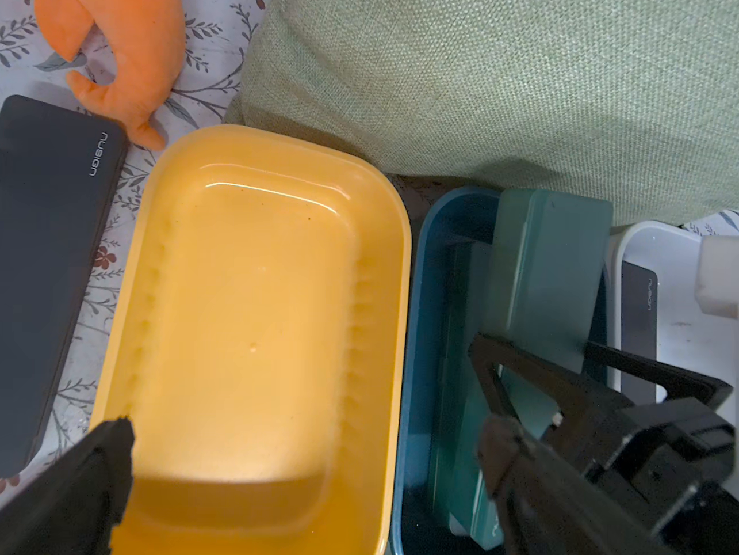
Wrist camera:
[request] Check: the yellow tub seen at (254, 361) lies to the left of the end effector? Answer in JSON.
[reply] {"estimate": true}
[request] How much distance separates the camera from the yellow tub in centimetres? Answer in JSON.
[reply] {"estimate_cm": 27}
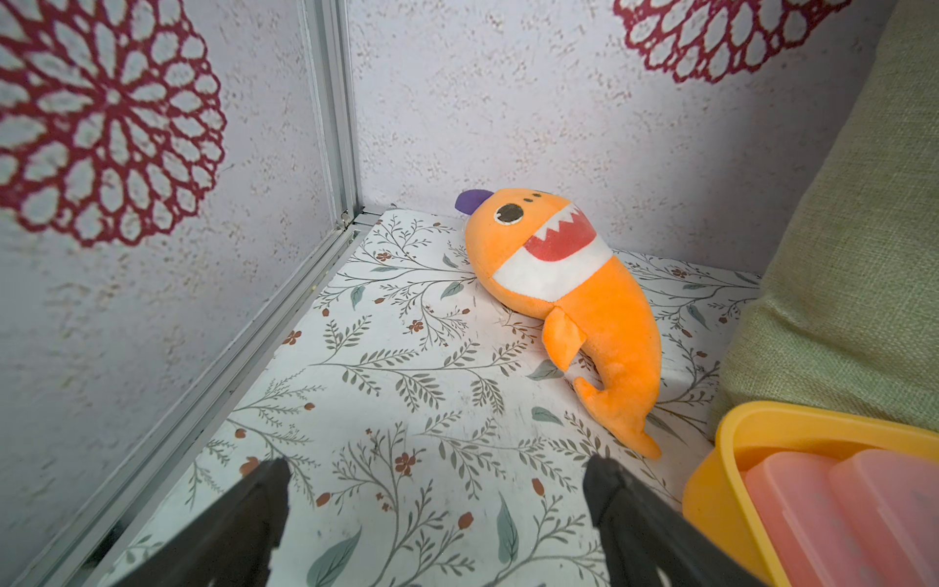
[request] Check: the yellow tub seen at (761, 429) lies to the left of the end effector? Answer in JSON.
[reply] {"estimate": false}
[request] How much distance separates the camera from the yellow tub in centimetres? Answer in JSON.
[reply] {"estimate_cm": 18}
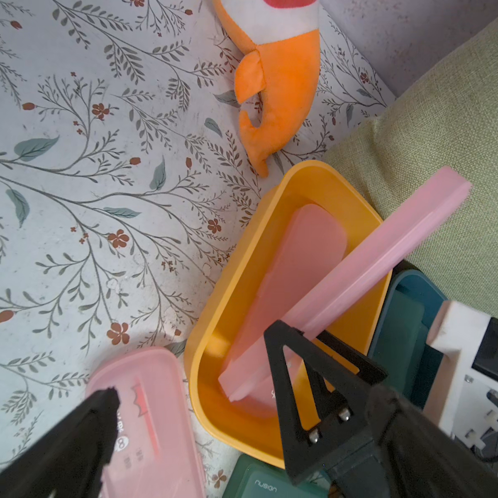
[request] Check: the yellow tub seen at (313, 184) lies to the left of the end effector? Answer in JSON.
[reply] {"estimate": false}
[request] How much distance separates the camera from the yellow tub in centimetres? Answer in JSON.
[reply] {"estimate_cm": 29}
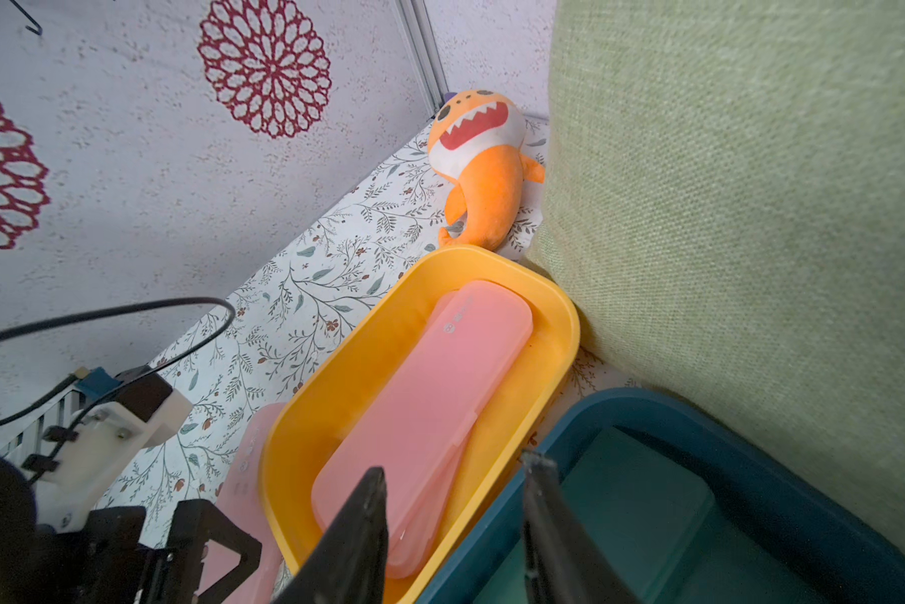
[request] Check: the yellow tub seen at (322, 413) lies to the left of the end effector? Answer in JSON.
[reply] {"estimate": true}
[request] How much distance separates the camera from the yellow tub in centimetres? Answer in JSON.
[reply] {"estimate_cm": 29}
